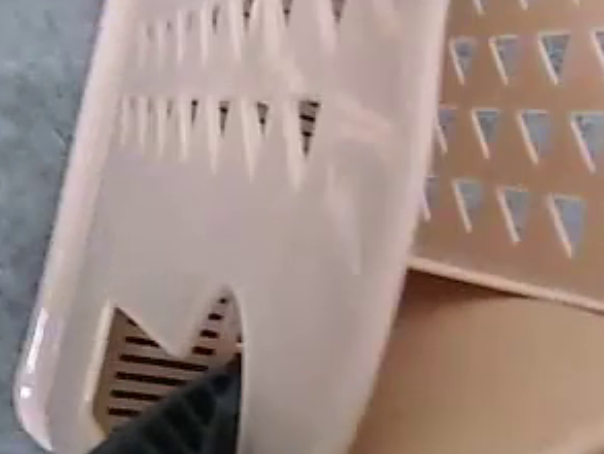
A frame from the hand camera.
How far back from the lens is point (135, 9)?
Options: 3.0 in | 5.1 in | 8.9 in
8.9 in
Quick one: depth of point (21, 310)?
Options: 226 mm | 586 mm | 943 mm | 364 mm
226 mm
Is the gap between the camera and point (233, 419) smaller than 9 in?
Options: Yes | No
Yes
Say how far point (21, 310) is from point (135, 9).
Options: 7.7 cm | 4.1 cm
7.7 cm
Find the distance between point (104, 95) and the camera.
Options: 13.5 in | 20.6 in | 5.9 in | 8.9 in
8.9 in
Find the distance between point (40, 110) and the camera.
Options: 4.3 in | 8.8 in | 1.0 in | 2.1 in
8.8 in
